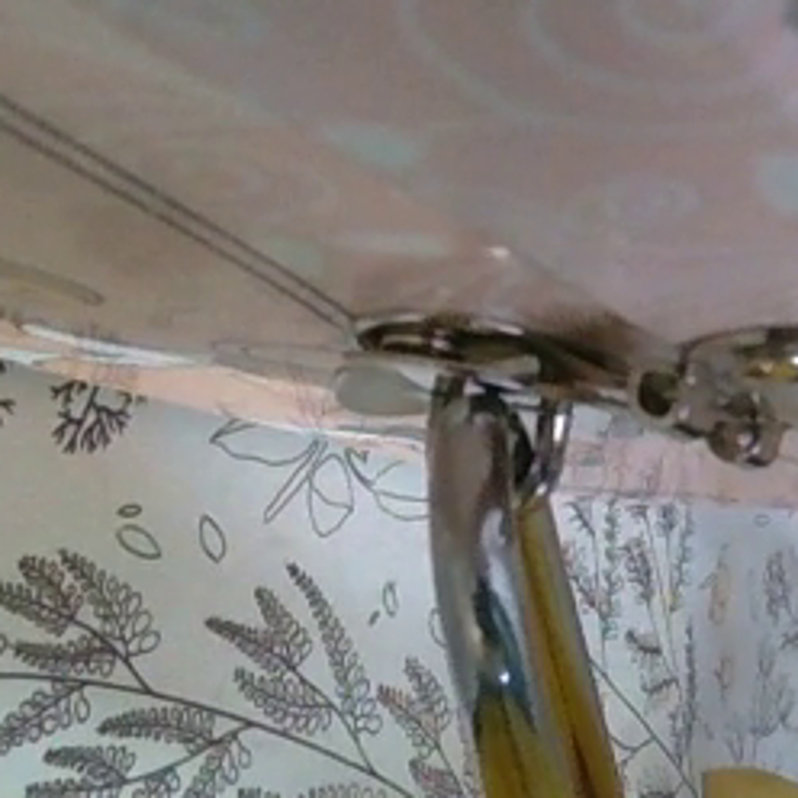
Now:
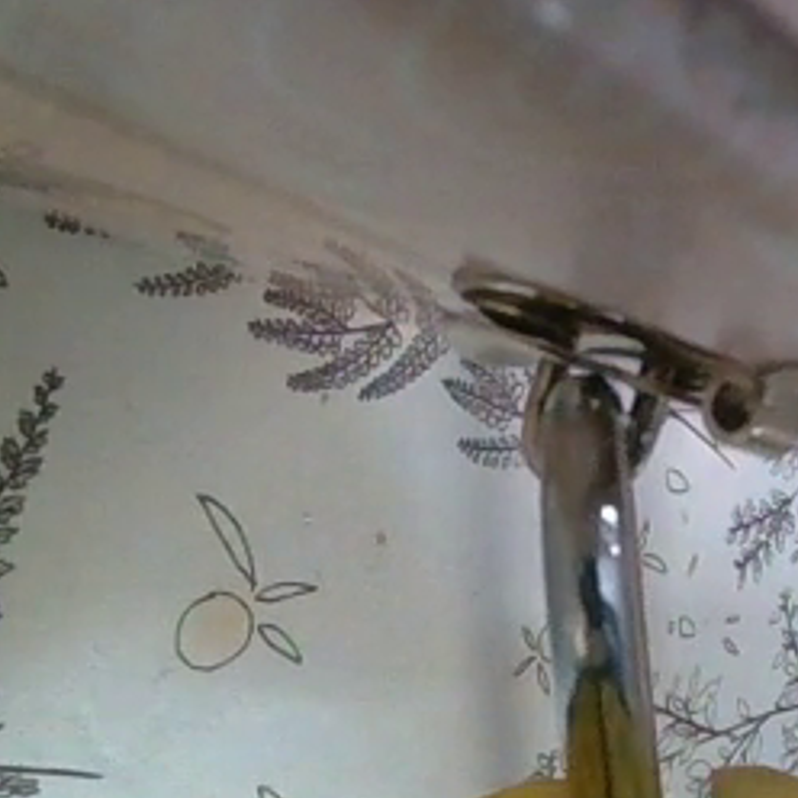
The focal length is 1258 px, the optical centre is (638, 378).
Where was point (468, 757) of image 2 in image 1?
out of view
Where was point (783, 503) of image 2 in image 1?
out of view
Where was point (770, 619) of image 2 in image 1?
out of view
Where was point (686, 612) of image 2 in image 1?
out of view
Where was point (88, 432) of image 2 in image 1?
out of view
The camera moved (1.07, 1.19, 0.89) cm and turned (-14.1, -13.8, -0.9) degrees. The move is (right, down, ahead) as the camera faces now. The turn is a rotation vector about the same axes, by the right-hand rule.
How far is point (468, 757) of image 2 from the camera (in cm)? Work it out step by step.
In image 1: out of view, so can't triangulate
Estimated depth ≈ 15.3 cm
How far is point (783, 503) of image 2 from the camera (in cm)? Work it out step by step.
In image 1: out of view, so can't triangulate
Estimated depth ≈ 20.6 cm
